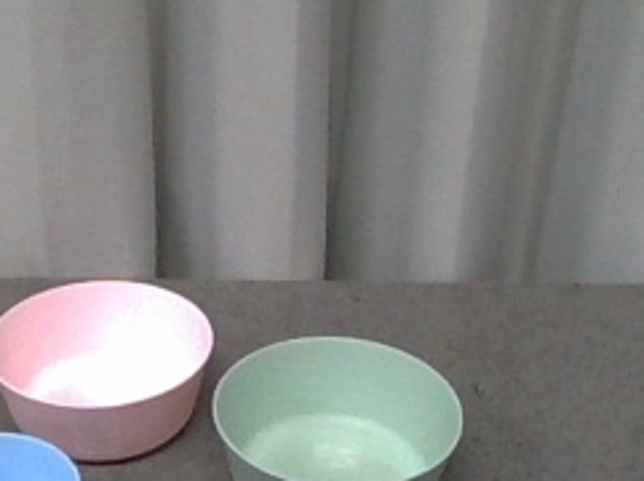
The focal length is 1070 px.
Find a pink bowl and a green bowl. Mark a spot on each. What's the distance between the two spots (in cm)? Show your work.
Pink bowl: pixel (94, 364), depth ≈ 60.7 cm
Green bowl: pixel (340, 428), depth ≈ 55.6 cm
Gap across the image ≈ 13.7 cm
Depth gap = 60.7 - 55.6 = 5.1 cm
Total distance = √(gap across the image² + depth gap²) = √(13.7² + 5.1²) = 14.6 cm
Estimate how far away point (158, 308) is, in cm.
60.5
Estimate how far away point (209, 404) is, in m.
0.585
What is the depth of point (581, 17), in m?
0.668
